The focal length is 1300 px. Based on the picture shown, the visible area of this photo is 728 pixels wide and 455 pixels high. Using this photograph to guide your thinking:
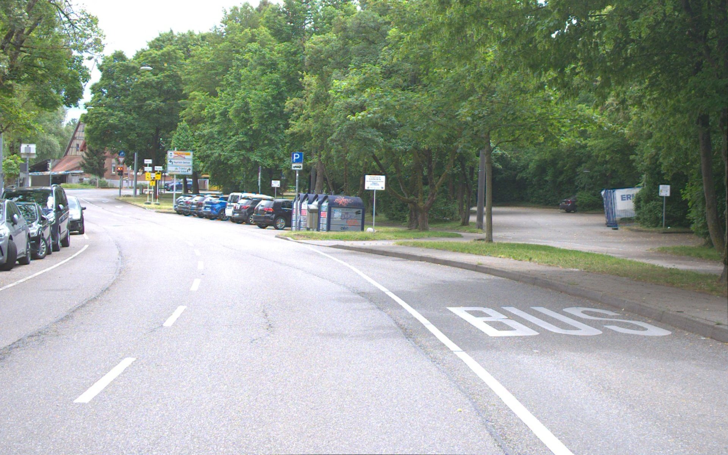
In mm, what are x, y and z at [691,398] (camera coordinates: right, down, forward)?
(2630, 1392, 10370)

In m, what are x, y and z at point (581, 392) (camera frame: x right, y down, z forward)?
(1.79, 1.38, 10.61)

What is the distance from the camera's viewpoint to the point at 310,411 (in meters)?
9.54

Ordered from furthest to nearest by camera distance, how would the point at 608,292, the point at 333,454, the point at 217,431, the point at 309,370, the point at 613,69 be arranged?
the point at 613,69
the point at 608,292
the point at 309,370
the point at 217,431
the point at 333,454

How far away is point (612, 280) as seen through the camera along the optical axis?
23208 millimetres

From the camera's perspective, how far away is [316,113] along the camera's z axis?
66.7m

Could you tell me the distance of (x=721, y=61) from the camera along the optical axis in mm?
22156

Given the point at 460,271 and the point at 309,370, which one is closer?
the point at 309,370

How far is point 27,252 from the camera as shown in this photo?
27.7 meters

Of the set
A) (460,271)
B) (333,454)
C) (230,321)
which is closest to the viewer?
(333,454)

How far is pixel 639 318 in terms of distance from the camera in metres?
17.4

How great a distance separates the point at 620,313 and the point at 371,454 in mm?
10746

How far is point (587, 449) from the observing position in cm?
815

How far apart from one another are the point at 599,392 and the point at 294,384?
8.40ft

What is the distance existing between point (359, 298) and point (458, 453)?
12725mm

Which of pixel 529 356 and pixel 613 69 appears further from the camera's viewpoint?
pixel 613 69

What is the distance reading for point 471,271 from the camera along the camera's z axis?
90.4ft

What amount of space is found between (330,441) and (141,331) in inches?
290

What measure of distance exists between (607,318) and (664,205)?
150ft

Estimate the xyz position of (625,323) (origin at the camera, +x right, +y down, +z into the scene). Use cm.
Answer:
(340, 128, 1674)

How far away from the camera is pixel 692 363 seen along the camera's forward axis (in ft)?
41.1

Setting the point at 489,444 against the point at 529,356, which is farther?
the point at 529,356

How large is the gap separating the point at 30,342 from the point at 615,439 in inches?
302
